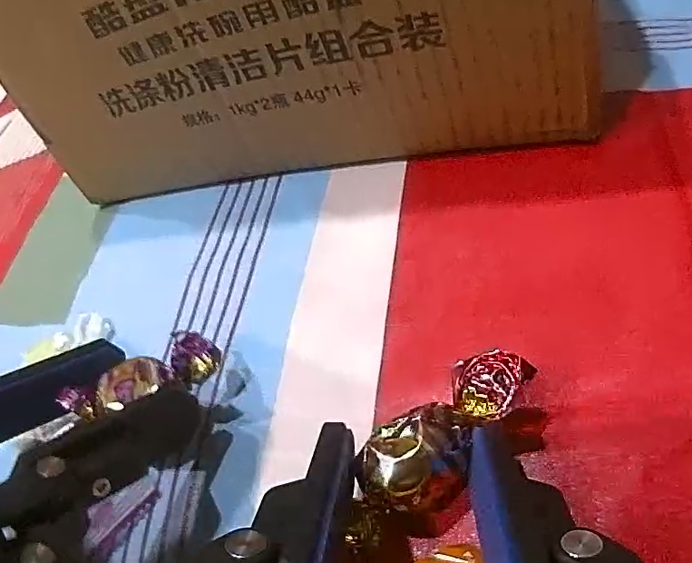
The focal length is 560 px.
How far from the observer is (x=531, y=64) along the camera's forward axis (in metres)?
0.159

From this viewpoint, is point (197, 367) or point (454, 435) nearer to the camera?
point (454, 435)

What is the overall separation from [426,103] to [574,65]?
0.051m

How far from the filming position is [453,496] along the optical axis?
0.116 meters

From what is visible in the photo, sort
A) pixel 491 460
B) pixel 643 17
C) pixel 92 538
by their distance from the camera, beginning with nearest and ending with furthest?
pixel 491 460
pixel 92 538
pixel 643 17

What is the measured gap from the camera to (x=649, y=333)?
13.4 cm

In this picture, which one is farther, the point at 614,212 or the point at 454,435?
the point at 614,212

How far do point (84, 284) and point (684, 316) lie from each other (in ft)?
0.752

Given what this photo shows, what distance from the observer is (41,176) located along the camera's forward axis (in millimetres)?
321

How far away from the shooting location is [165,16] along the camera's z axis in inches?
6.49

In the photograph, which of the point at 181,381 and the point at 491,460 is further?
the point at 181,381

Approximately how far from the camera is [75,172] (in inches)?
9.45

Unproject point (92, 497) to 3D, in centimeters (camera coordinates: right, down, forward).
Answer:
(-5.9, 4.8, 11.2)

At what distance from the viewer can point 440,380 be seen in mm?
148

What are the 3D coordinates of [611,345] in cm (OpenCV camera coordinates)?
(7.0, 1.7, 13.6)

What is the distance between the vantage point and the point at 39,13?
0.166 m

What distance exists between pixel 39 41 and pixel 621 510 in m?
0.241

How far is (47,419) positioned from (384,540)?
105 mm

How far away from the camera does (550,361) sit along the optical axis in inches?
5.51

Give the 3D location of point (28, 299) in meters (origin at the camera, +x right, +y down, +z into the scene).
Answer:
(-0.155, 0.008, 0.240)

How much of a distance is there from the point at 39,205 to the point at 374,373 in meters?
0.246

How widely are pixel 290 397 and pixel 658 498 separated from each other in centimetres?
10.3

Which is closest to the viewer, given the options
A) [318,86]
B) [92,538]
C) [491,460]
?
[491,460]
